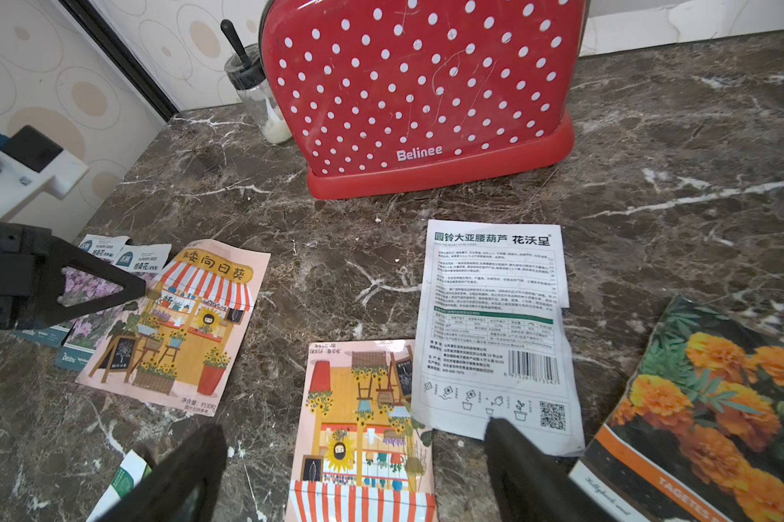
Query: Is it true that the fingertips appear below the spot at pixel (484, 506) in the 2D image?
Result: No
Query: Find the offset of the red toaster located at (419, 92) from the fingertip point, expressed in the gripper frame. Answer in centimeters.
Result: Right 5.1 cm, up 9.7 cm and forward 21.4 cm
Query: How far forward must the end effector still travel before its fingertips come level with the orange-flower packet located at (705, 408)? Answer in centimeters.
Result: 6.3 cm
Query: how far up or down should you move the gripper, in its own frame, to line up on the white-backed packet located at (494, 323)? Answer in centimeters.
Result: Down 5.7 cm
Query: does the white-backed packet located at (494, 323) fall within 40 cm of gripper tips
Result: Yes
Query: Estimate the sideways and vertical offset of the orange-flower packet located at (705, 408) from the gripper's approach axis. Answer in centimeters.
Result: Right 20.9 cm and down 6.2 cm
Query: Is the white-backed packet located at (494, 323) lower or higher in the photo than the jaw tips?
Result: Higher
